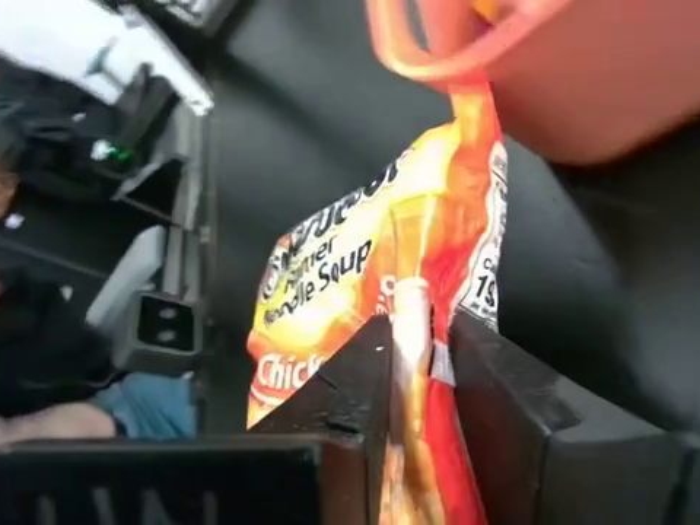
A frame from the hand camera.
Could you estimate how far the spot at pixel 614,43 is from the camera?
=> approximately 10.8cm
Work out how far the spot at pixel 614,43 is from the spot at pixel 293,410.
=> approximately 11.1cm
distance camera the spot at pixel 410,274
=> approximately 10.1cm
